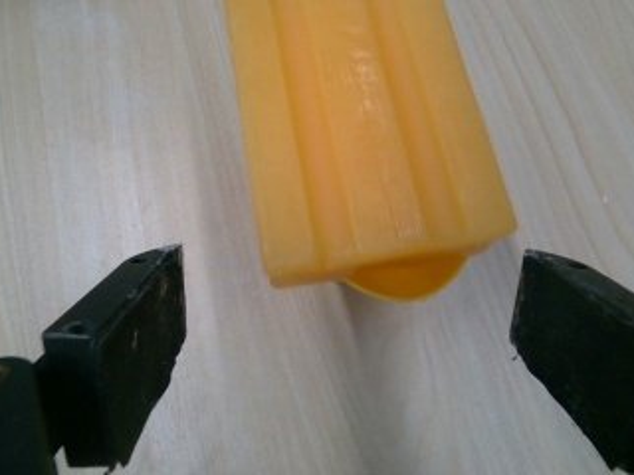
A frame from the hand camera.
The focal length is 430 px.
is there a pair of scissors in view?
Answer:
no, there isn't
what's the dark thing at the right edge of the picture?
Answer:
a black gripper finger
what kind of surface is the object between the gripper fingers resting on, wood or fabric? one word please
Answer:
wood
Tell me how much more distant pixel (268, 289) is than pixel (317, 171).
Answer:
About 78 mm
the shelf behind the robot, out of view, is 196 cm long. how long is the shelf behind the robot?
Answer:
196 cm
